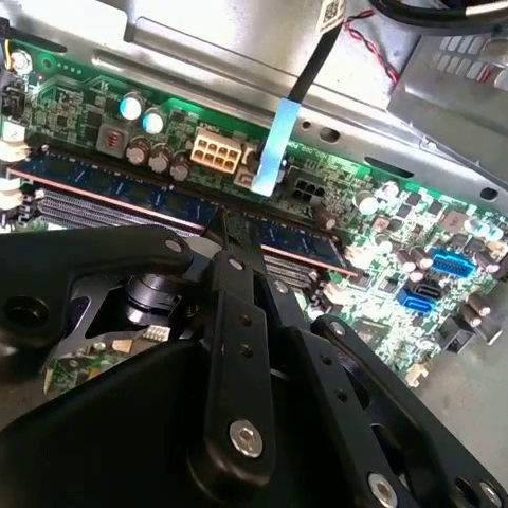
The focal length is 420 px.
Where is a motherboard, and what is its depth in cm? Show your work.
Position in the image: (384, 253)
Opposite edges: (37, 149), (497, 312)
Apparent span = √((497 − 37)² + (312 − 149)²) = 488 px
Real span ≈ 22.9 cm
Depth = focal length × real span / apparent span = 420 × 22.9 / 488 = 19.7 cm
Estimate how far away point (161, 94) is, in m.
0.162
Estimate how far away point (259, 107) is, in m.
0.175
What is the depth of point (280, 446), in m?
0.072
